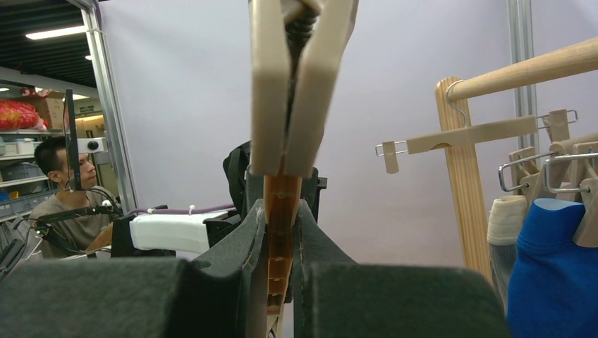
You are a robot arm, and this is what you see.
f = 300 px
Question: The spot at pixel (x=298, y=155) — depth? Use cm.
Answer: Depth: 7.8 cm.

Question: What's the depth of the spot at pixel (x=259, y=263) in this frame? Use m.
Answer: It's 0.074 m away.

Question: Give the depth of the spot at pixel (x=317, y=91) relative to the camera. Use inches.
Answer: Approximately 2.7 in.

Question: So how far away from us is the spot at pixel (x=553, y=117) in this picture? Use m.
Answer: 0.446 m from the camera.

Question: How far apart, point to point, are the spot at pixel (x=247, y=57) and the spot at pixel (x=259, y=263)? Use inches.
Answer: Around 29.1 in, point to point.

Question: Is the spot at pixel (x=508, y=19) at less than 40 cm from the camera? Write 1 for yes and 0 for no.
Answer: 0

